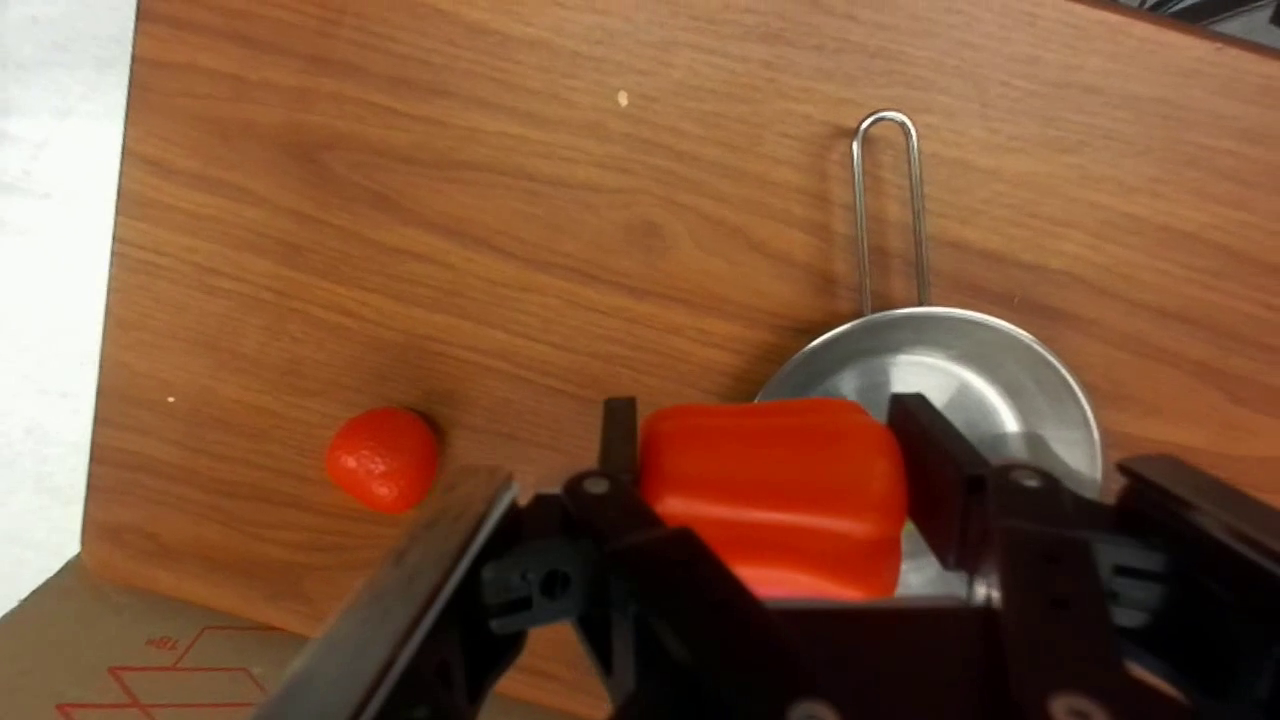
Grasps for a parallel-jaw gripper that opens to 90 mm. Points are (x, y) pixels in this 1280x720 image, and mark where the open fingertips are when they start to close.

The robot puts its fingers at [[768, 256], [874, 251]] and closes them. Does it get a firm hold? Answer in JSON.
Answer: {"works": false, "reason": "slips"}

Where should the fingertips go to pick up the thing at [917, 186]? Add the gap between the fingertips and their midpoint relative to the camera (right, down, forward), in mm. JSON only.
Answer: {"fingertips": [[812, 181], [955, 163]], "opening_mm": 51, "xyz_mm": [89, -68, 267]}

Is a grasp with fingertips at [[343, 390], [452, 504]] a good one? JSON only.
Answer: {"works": true}

